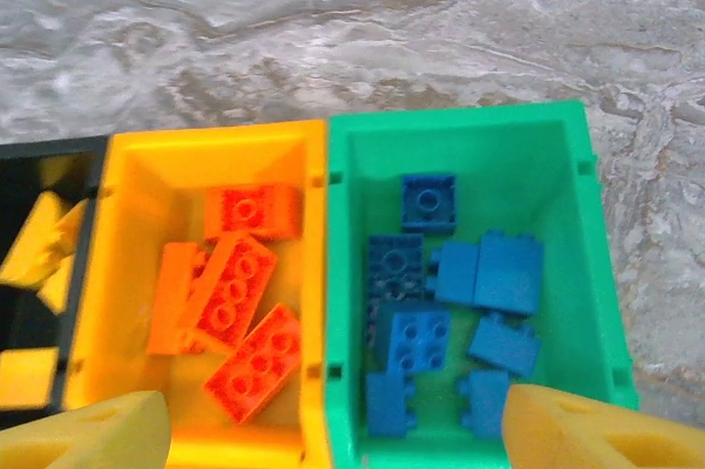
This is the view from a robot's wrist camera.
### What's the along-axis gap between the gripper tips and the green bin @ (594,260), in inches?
approx. 3.8 inches

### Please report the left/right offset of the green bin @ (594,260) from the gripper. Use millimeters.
right by 109 millimeters

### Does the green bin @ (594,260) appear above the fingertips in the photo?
yes

